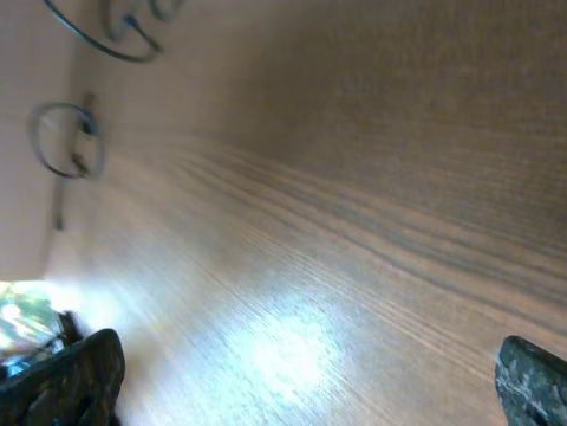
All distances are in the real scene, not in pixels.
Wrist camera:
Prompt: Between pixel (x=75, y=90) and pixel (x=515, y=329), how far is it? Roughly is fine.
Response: 99 cm.

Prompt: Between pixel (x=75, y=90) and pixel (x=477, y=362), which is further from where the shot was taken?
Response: Pixel (x=75, y=90).

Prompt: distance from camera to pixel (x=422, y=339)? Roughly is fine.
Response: 17 cm.

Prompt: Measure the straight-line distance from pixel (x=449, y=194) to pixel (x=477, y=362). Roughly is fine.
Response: 7 cm.

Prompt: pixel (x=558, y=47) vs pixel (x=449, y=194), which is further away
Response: Pixel (x=449, y=194).

